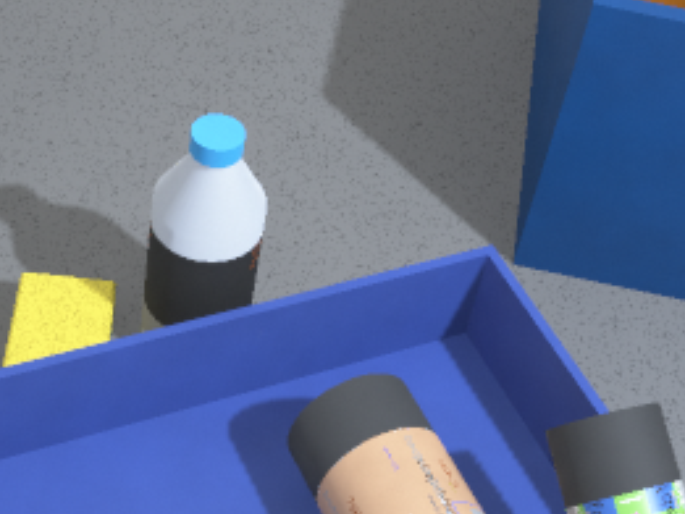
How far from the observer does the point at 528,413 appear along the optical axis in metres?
1.000

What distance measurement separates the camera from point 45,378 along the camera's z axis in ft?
2.953

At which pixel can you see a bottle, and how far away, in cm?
[203, 229], 91.2 cm

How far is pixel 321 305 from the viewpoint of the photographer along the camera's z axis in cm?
96.3

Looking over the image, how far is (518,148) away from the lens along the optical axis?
118.9 cm
